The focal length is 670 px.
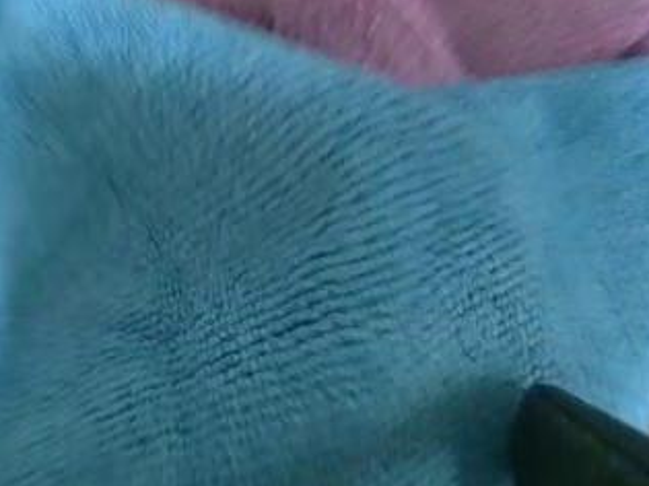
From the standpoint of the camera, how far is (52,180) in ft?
0.355

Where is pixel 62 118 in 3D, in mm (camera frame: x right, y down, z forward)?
(-45, -21, 107)

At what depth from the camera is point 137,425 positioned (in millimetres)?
100

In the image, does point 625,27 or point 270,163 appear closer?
point 270,163

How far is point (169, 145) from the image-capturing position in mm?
105

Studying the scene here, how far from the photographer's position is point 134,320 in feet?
0.337

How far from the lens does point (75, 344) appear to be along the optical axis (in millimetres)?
104

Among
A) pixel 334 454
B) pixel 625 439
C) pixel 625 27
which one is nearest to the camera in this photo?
pixel 625 439

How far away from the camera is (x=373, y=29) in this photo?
4.72 inches

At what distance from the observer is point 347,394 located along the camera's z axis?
10.1 cm

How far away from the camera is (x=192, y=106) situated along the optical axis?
10.4 centimetres

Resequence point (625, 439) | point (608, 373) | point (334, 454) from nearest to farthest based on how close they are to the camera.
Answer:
point (625, 439) → point (334, 454) → point (608, 373)

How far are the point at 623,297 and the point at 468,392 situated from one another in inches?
1.52

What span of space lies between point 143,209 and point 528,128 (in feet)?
0.223

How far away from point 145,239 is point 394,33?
0.186 feet

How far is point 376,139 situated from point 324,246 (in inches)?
0.72

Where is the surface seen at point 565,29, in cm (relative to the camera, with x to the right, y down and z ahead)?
(4.8, -4.4, 14.4)

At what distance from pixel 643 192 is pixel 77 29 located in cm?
10.5

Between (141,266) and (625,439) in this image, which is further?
(141,266)

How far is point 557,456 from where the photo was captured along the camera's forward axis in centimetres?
8.8

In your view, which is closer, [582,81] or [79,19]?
[79,19]

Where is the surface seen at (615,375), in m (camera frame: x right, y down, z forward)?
(0.047, 0.022, 0.124)
